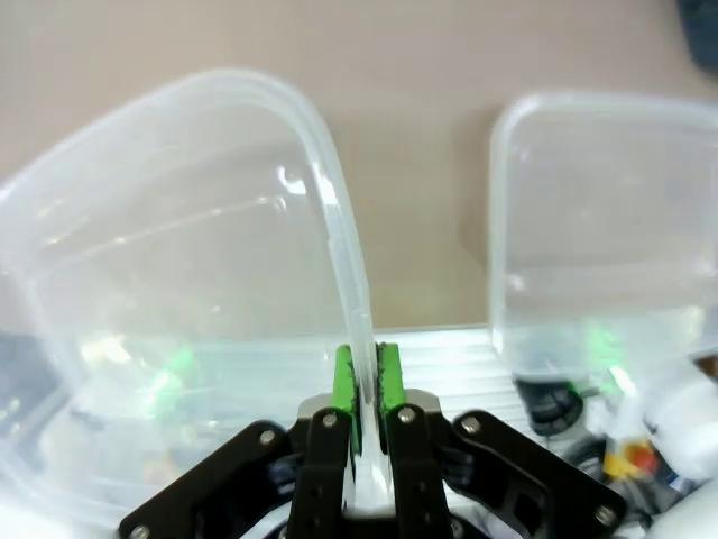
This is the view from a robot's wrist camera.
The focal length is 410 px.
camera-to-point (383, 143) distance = 12.9 inches.
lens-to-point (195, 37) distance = 11.8 inches.
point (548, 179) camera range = 12.9 inches.
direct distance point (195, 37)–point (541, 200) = 13.6 inches.
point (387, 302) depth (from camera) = 15.1 inches.
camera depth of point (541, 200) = 13.2 inches.
